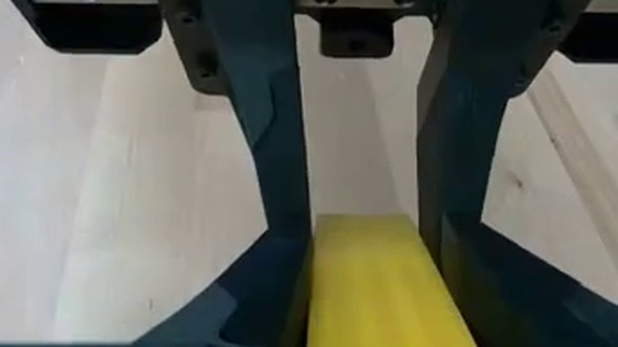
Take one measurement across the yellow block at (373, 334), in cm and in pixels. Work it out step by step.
Real size ≈ 2.2 cm
Endpoints: (309, 334), (467, 334)
Size in pixels = 467 - 309 = 158 px
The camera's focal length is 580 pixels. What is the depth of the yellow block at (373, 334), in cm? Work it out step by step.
Depth = focal length · real size / size in pixels = 580 · 2.2 / 158 = 8.1 cm
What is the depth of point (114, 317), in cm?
20.7
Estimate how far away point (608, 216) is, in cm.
27.2
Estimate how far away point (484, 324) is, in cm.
8.0
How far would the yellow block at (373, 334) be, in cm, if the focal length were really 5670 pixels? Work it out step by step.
Depth = focal length · real size / size in pixels = 5670 · 2.2 / 158 = 78.9 cm
